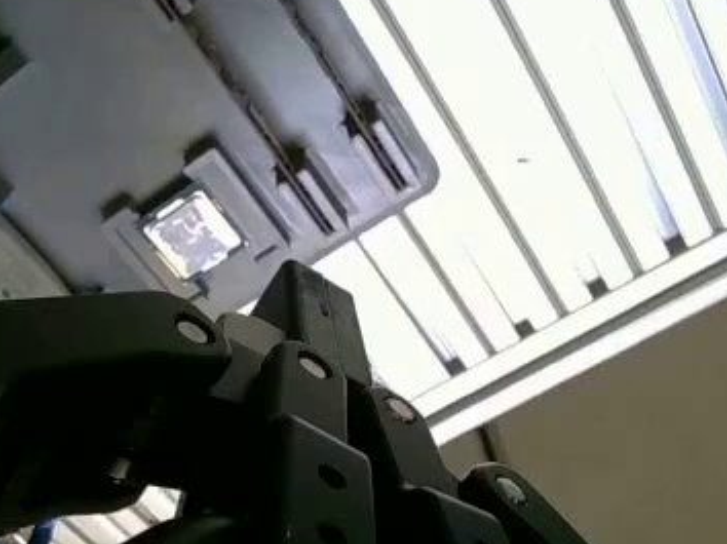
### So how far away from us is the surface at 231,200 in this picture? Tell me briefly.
The range from the camera to the surface at 231,200 is 353mm.

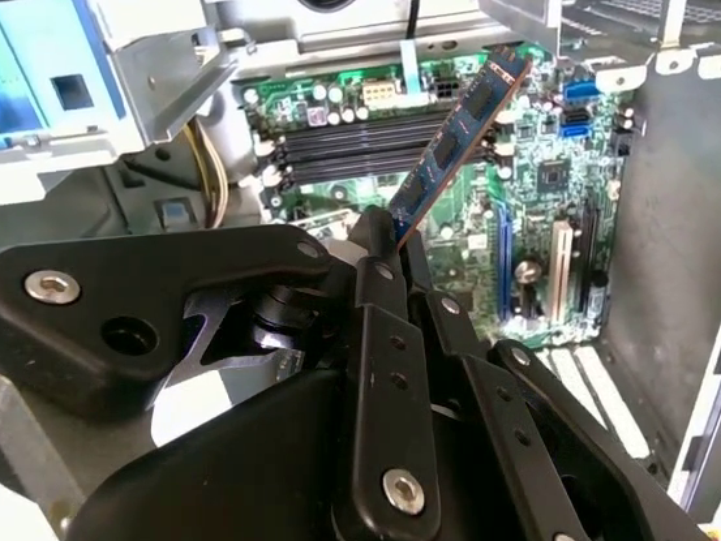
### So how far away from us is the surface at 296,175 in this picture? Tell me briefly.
The range from the camera to the surface at 296,175 is 339mm.

